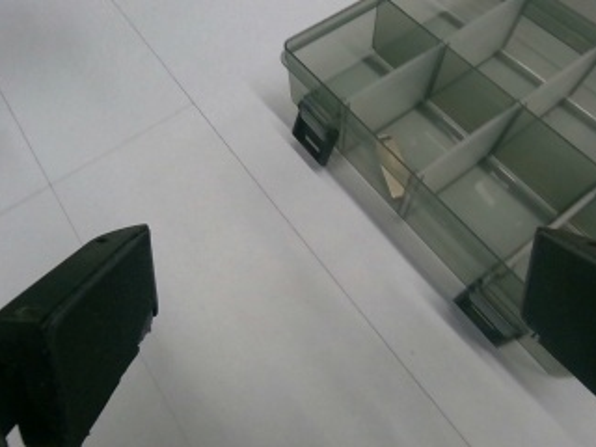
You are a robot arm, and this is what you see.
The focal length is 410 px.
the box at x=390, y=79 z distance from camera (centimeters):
19.1
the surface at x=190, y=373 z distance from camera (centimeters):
18.0
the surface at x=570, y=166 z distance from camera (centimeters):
17.6
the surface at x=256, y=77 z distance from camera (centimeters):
24.8
